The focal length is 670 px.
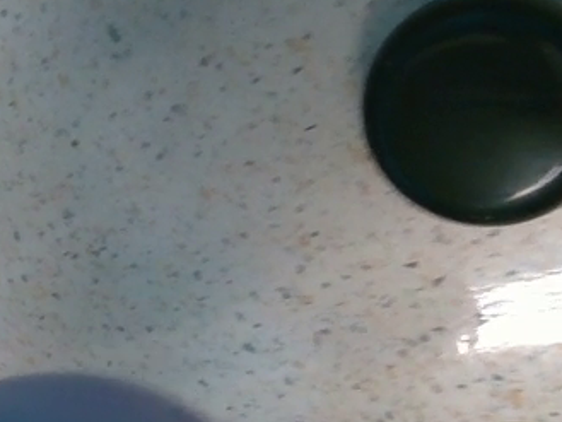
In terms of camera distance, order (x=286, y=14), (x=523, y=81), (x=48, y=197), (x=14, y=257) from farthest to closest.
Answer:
(x=14, y=257) > (x=48, y=197) > (x=286, y=14) > (x=523, y=81)

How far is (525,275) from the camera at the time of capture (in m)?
0.169

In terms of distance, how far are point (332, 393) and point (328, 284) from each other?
0.039m

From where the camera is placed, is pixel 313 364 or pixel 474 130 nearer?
pixel 474 130

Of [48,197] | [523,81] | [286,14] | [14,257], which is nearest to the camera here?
[523,81]

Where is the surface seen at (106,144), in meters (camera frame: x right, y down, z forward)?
(-0.054, -0.021, 0.203)

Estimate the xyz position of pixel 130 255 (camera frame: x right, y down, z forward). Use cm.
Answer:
(-5.0, 1.5, 21.9)

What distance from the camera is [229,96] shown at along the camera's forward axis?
17.9cm

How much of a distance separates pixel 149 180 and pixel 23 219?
0.207 ft

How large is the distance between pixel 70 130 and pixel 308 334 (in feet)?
0.318

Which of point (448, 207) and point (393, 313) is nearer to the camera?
point (448, 207)

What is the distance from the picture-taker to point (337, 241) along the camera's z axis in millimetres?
185

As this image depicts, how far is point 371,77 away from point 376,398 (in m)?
0.102

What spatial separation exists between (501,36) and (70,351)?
7.70 inches

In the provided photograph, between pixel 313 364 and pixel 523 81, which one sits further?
pixel 313 364

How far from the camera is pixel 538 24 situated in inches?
5.08

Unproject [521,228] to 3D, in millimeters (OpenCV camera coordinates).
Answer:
(55, 4, 164)

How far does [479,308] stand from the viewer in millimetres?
177

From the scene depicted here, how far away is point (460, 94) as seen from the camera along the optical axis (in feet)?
0.446

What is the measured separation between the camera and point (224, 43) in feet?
0.567

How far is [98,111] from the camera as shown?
19.9 cm

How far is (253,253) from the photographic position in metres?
0.198

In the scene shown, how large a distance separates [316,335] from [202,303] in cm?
3.9
